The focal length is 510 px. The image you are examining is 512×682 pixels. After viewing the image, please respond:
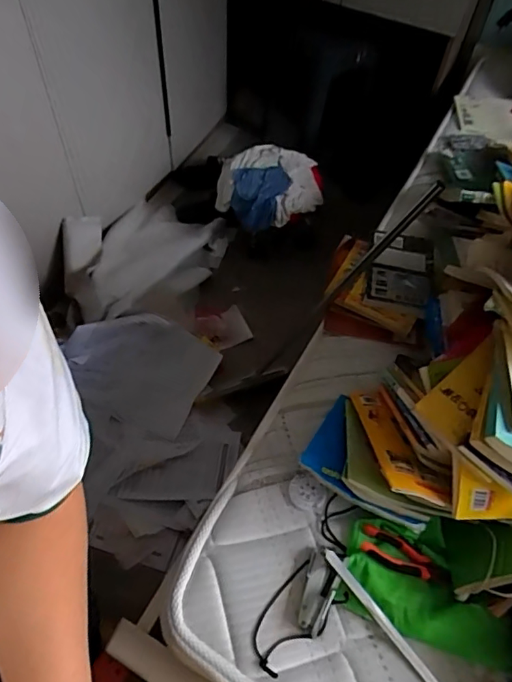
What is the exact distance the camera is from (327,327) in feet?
3.675

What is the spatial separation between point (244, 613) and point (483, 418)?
0.448 m

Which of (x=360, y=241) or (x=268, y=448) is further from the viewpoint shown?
(x=360, y=241)

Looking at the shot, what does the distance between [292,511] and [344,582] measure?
13.6 centimetres

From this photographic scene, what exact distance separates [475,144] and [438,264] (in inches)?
22.98

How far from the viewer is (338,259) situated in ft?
4.040

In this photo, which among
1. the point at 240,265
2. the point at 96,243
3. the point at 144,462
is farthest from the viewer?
the point at 240,265

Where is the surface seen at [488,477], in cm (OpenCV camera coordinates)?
(32.1, 18.9, 70.0)

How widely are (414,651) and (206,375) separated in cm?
89.8

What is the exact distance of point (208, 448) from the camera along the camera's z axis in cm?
137.2

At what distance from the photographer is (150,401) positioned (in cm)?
142.2

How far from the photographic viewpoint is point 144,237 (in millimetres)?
1733

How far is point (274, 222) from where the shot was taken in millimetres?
1625

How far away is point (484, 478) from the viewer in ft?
2.308

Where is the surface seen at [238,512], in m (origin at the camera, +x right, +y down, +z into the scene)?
(-0.029, 0.287, 0.849)

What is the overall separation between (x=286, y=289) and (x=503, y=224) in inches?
26.83

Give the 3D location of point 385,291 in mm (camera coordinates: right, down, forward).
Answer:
(275, -105, 1082)

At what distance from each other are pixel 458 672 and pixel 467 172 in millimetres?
1172

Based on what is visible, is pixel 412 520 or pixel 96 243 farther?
pixel 96 243

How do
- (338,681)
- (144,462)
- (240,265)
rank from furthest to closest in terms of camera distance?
(240,265)
(144,462)
(338,681)

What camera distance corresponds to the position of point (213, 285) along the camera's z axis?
1739 millimetres

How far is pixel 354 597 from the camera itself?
0.761 m
